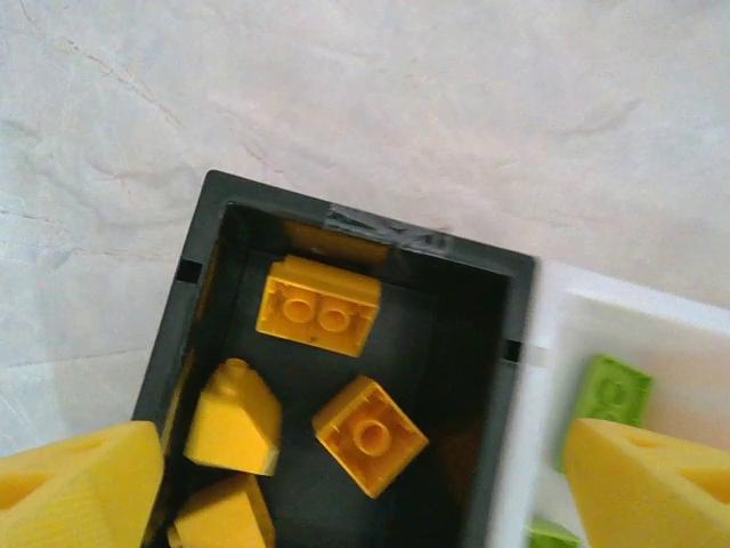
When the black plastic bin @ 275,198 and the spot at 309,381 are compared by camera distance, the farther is the spot at 309,381.
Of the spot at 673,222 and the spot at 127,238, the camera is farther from the spot at 673,222.
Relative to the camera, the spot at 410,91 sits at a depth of 25 cm.
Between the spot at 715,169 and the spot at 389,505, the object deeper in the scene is the spot at 715,169.
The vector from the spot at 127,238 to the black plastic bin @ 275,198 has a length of 11 cm.
